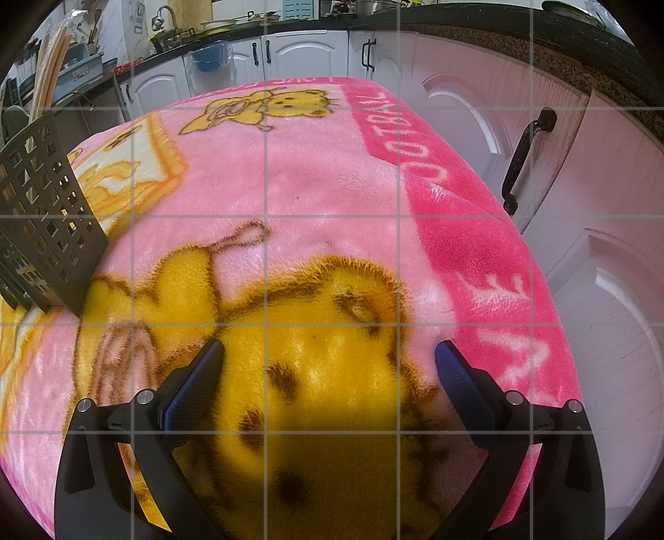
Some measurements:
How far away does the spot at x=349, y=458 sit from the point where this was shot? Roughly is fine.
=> 7 centimetres
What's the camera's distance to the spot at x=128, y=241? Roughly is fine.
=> 12 centimetres
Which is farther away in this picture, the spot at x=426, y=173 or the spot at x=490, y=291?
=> The spot at x=426, y=173
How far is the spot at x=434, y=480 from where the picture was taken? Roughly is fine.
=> 6 centimetres
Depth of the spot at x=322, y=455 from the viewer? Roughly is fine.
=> 7 centimetres
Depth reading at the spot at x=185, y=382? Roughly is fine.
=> 7 centimetres
